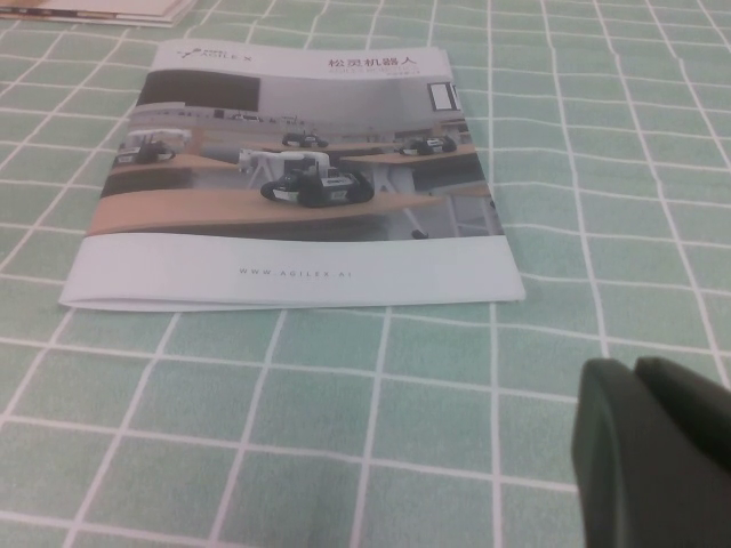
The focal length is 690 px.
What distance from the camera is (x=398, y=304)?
12.72 inches

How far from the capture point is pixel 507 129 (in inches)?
17.87

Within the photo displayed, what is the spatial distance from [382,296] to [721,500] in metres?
0.256

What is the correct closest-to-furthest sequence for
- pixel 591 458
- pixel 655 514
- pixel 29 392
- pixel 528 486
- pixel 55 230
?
pixel 655 514, pixel 591 458, pixel 528 486, pixel 29 392, pixel 55 230

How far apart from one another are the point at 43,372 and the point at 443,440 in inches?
6.63

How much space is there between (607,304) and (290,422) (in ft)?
0.525

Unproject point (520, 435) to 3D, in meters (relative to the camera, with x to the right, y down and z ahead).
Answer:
(0.064, 0.060, 0.269)

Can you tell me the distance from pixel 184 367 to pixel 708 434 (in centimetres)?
23.8

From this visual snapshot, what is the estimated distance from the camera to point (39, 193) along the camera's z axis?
39.5 centimetres

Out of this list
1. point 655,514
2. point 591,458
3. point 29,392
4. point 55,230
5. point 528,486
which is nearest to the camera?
point 655,514

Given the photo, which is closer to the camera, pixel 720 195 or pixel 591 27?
pixel 720 195

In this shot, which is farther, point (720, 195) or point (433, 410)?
point (720, 195)

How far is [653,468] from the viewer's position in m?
0.080

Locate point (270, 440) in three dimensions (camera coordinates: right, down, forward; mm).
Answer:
(-33, 61, 267)

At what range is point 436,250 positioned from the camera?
0.352 meters

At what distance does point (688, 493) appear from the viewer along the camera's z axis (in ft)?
0.243

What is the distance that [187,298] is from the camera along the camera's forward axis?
32.1 cm

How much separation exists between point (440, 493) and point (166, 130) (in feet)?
0.960

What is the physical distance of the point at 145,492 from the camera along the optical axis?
0.819 ft

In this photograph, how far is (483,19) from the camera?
602 millimetres

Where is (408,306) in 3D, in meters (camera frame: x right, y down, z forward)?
(0.024, 0.012, 0.324)

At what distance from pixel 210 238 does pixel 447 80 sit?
237mm

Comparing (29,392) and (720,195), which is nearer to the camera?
(29,392)
